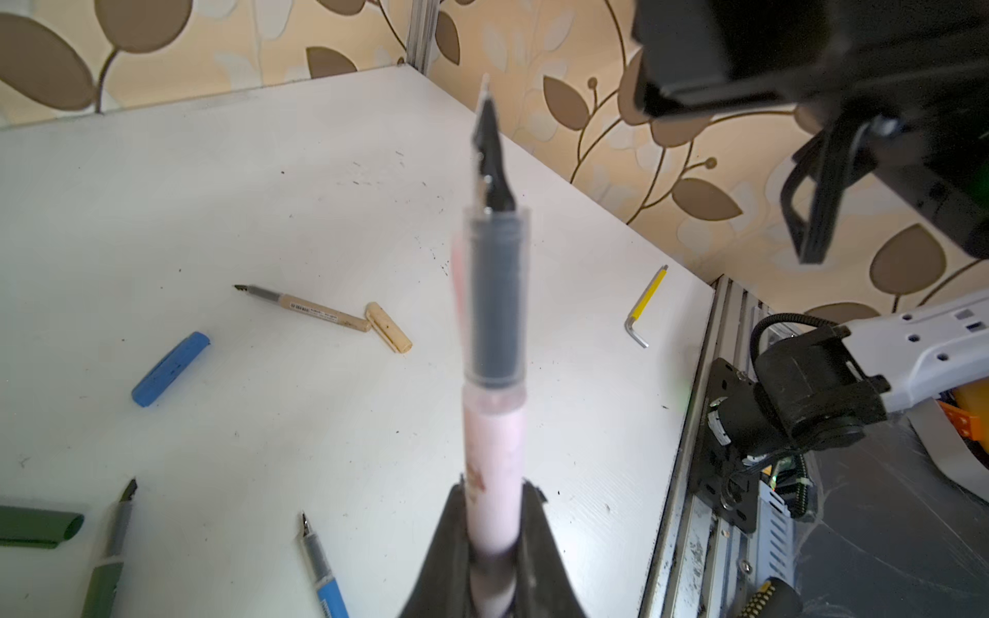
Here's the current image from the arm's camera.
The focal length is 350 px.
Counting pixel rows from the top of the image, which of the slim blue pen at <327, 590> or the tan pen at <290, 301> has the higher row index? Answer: the slim blue pen
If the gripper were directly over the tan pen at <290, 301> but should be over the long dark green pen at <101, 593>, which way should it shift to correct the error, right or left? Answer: left
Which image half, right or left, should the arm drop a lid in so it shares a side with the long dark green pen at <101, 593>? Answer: left
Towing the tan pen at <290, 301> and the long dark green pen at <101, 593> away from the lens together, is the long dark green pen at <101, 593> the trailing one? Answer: yes
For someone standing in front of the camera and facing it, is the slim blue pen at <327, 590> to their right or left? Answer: right
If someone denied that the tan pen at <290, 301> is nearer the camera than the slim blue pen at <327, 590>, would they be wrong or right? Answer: right
